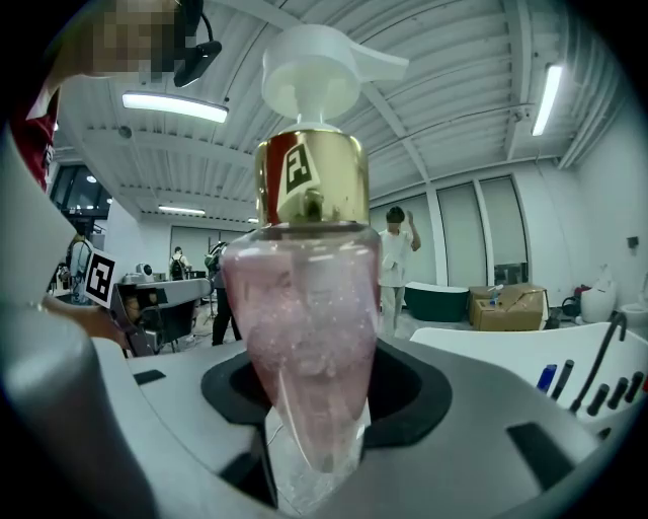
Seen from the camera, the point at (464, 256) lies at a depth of 8 ft.
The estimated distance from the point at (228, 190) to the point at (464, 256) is 18 ft.
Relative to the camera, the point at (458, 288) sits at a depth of 8 ft.
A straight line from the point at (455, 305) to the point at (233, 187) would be 17 ft long.
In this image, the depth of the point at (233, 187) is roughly 10 ft.
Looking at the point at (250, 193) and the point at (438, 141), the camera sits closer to the point at (438, 141).
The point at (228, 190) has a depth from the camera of 11 ft.
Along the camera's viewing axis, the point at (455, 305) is 7 ft out.
